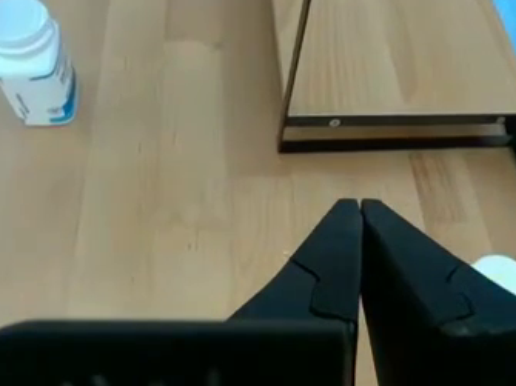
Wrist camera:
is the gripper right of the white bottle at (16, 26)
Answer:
Yes.
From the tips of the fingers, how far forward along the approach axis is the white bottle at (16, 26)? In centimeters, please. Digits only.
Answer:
20.4
